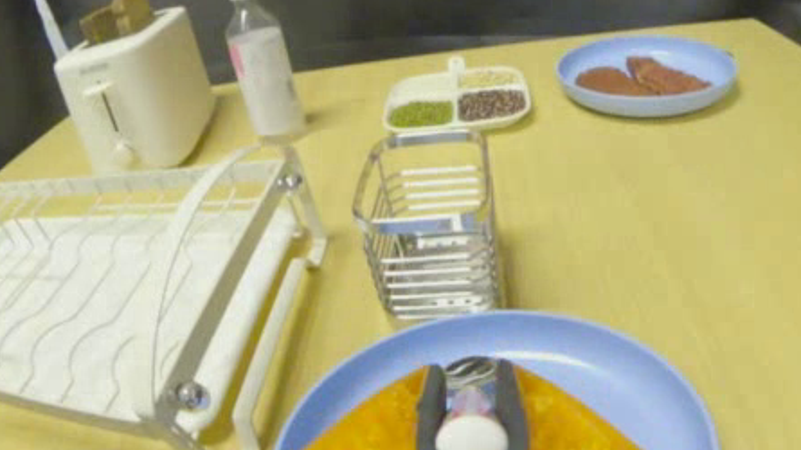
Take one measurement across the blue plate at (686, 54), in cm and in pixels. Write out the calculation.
Actual span ≈ 20.3 cm
Edges: (558, 76), (735, 76)
Span in pixels = 735 - 558 = 177 px
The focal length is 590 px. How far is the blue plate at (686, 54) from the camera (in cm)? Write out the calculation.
Distance from the camera = focal length · actual span / span in pixels = 590 · 20.3 / 177 = 67.7 cm
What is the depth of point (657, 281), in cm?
36.6
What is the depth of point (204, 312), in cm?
26.4
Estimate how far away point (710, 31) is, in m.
0.79
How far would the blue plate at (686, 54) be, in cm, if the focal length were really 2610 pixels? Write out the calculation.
Distance from the camera = focal length · actual span / span in pixels = 2610 · 20.3 / 177 = 299.3 cm
